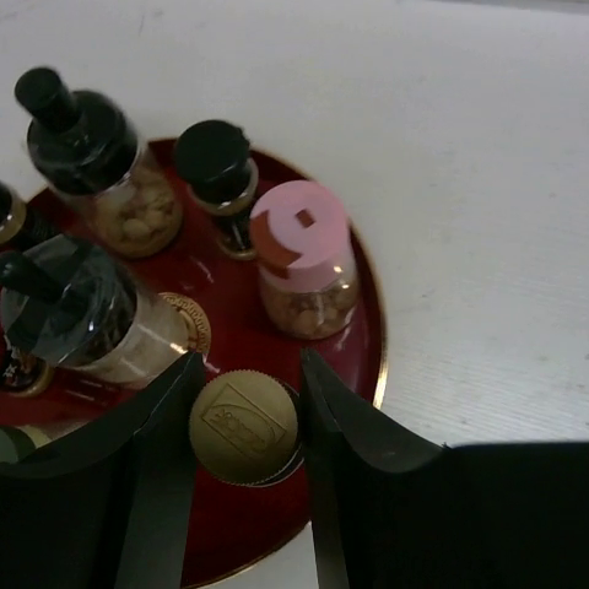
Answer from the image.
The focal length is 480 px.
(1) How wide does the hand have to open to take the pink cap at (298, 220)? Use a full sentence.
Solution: From the image, the width of the pink cap at (298, 220) is estimated at 4.4 centimeters.
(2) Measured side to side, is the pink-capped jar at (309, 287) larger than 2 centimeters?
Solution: yes
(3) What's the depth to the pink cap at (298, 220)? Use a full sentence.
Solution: The z-distance from the camera to the pink cap at (298, 220) is 22.7 centimeters.
